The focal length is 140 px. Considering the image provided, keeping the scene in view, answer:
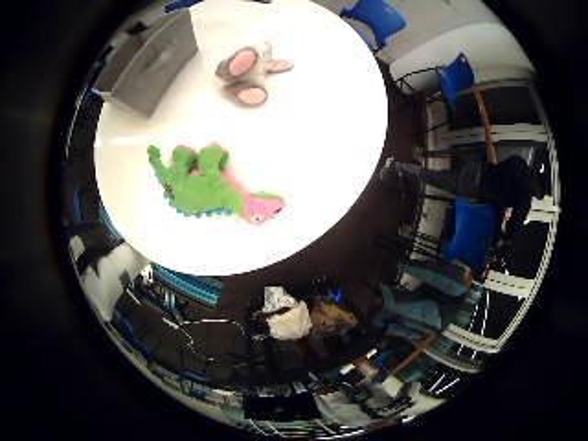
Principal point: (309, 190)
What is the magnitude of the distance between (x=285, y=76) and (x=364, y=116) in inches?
9.72

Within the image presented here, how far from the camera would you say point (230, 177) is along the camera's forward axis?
23.9 cm

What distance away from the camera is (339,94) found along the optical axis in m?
0.33

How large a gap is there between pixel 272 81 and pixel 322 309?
1.20m

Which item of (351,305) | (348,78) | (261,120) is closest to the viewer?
(261,120)

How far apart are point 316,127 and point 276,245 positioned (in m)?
0.29

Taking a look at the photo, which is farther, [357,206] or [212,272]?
[357,206]

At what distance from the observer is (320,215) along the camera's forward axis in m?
0.33

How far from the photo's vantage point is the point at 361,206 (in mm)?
1324

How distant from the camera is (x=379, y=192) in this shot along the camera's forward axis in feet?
4.64

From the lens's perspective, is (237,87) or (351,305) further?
(351,305)

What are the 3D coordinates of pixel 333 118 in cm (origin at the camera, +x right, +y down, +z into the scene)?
(5.8, -17.7, 32.8)

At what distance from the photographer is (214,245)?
0.24 m

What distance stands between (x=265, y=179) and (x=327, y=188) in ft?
0.48

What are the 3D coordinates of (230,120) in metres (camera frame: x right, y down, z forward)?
(-0.171, -0.142, 0.246)

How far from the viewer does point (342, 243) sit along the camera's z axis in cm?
126.2

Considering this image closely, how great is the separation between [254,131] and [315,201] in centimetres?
20.6

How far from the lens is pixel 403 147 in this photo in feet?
5.12

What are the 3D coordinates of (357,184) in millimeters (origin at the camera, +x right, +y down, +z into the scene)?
(125, -7, 359)

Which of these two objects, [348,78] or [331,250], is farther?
[331,250]

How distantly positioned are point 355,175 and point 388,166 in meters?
1.33

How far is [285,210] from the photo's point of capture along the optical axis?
0.972 ft

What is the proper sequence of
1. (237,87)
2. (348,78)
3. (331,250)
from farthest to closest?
(331,250) > (348,78) > (237,87)
